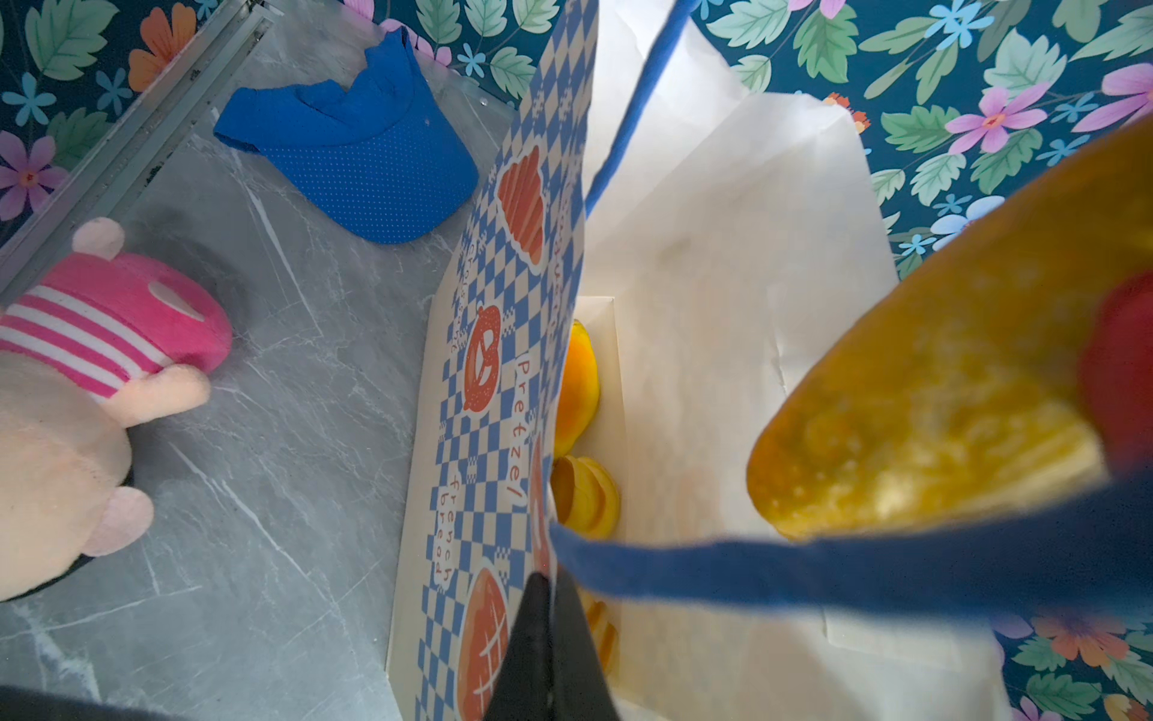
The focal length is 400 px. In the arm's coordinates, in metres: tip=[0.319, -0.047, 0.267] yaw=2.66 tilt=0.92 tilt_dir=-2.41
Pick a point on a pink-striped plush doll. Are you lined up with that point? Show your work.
Pink-striped plush doll: at (82, 374)
Going straight down, the gripper lands at: (489, 576)
Gap right in the picture ≈ -0.187 m
Gap up in the picture ≈ 0.087 m
Picture right, in the arm's axes = (cos(yaw), sin(yaw)) = (cos(2.66), sin(2.66)) = (-0.886, 0.463)
Picture up, in the arm's axes = (-sin(yaw), cos(yaw)) = (-0.463, -0.886)
Move = gap right × picture right + gap up × picture up = -0.187 × (-0.886, 0.463) + 0.087 × (-0.463, -0.886) = (0.125, -0.164) m
Goal = tip + move = (0.319, -0.047) + (0.125, -0.164) = (0.444, -0.211) m
Distance to move = √(0.125² + (-0.164)²) = 0.206 m
Lined up (within 0.02 m)? 0.206 ≥ 0.02, so no
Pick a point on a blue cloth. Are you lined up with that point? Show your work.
Blue cloth: at (361, 157)
Going straight down, the gripper lands at: (489, 576)
Gap right in the picture ≈ -0.085 m
Gap up in the picture ≈ 0.298 m
Picture right, in the arm's axes = (cos(yaw), sin(yaw)) = (cos(2.66), sin(2.66)) = (-0.886, 0.463)
Picture up, in the arm's axes = (-sin(yaw), cos(yaw)) = (-0.463, -0.886)
Move = gap right × picture right + gap up × picture up = -0.085 × (-0.886, 0.463) + 0.298 × (-0.463, -0.886) = (-0.063, -0.303) m
Goal = tip + move = (0.319, -0.047) + (-0.063, -0.303) = (0.256, -0.350) m
Distance to move = √((-0.063)² + (-0.303)²) = 0.309 m
Lined up (within 0.02 m)? 0.309 ≥ 0.02, so no
